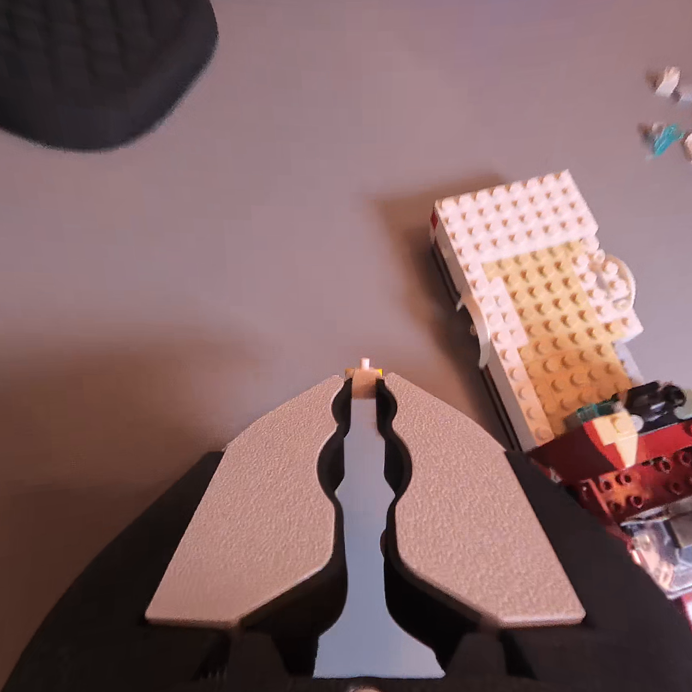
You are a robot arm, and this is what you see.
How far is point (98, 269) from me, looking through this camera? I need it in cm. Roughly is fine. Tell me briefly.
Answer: About 22 cm from the camera.
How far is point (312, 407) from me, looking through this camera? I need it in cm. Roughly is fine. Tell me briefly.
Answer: About 11 cm from the camera.
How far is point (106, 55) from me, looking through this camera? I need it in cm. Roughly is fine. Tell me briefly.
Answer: About 24 cm from the camera.
